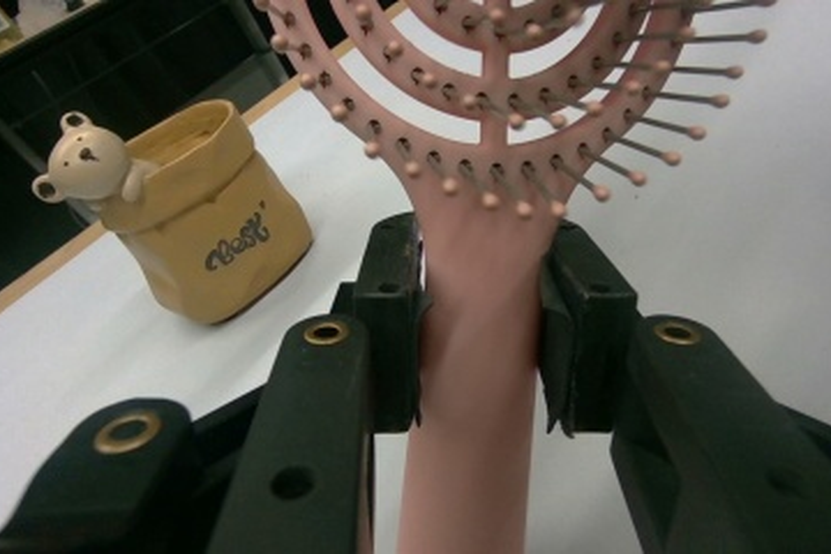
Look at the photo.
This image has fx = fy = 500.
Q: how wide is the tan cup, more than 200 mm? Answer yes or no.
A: no
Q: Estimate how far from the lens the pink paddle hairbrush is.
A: about 91 mm
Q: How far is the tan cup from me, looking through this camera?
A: about 221 mm
